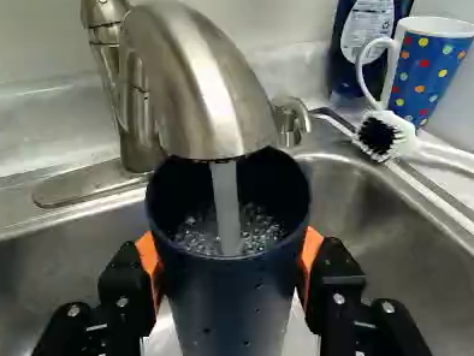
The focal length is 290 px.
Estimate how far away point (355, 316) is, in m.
0.121
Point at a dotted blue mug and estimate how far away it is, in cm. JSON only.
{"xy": [428, 46], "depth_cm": 33.7}
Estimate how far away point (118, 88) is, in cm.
27.6
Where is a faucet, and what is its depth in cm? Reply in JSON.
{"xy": [188, 98], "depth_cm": 11.7}
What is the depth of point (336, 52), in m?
0.444
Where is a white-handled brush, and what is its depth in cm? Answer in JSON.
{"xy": [386, 136], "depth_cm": 35.8}
